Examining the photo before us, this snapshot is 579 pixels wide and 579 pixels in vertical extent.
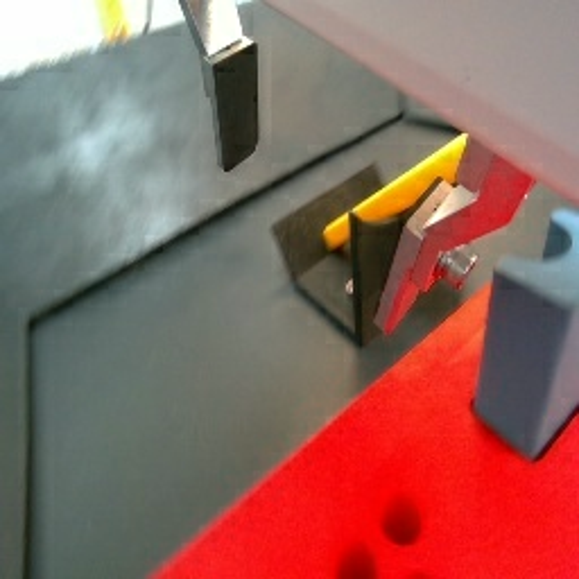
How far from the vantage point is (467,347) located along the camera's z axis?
0.519 ft

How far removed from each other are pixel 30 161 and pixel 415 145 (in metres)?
0.432

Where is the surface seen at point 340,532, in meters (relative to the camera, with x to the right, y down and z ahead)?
(0.019, 0.061, 0.118)

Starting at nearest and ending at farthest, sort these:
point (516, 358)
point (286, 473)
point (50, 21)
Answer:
point (516, 358), point (286, 473), point (50, 21)

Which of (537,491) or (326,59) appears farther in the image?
(326,59)

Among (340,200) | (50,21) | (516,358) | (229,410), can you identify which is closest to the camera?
(516,358)

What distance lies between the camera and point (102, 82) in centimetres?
39.4

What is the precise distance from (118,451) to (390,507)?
17.3cm

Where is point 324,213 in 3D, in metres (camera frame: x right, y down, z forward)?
(0.036, -0.051, 0.311)

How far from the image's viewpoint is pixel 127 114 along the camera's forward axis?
39.4 centimetres

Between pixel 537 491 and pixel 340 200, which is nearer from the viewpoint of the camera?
pixel 537 491

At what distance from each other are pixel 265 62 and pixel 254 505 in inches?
17.25

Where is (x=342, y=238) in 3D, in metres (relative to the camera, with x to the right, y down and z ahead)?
(0.051, -0.034, 0.301)

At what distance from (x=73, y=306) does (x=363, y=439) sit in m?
0.313

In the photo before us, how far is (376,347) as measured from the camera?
239mm

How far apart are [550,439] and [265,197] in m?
0.343

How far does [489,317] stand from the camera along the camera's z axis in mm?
117

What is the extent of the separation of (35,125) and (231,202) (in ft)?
0.688

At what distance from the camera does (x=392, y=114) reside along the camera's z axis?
19.94 inches

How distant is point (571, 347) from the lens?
10.2 cm

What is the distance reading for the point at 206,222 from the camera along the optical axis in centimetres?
39.9

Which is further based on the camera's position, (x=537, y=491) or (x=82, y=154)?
(x=82, y=154)

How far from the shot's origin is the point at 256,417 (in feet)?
0.719
